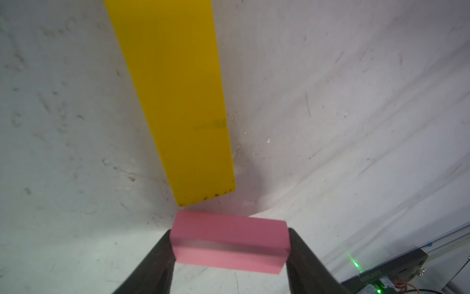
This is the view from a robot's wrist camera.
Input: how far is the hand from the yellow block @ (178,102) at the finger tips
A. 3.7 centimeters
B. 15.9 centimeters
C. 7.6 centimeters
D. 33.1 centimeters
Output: C.
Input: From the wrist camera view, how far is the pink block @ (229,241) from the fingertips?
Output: 1.4 centimeters.
